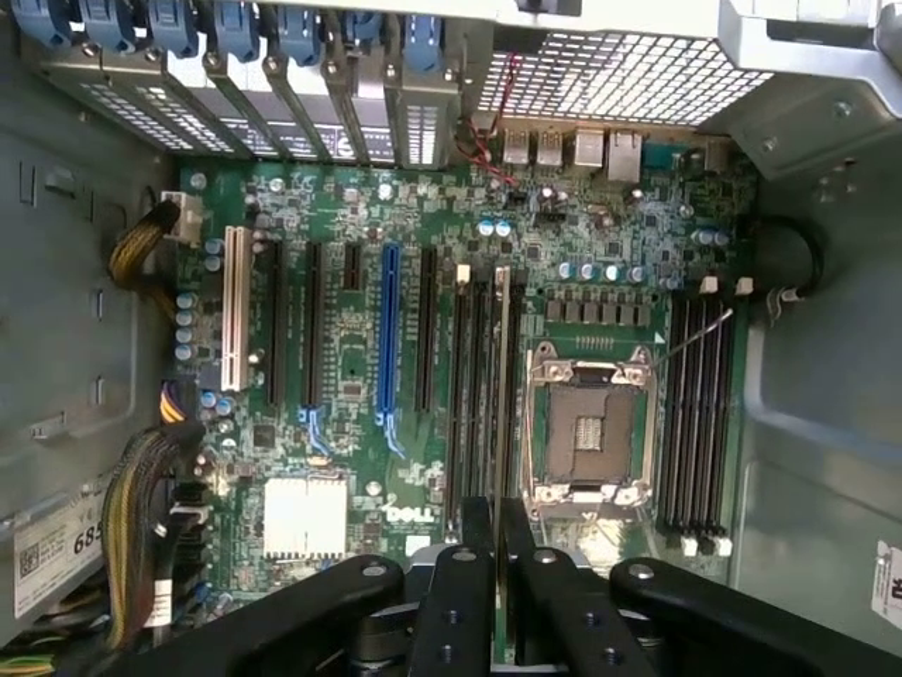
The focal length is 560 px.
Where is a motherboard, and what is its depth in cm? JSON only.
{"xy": [405, 342], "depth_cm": 30.8}
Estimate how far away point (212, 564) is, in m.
0.309
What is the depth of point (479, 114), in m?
0.268
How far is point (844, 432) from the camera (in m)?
0.245
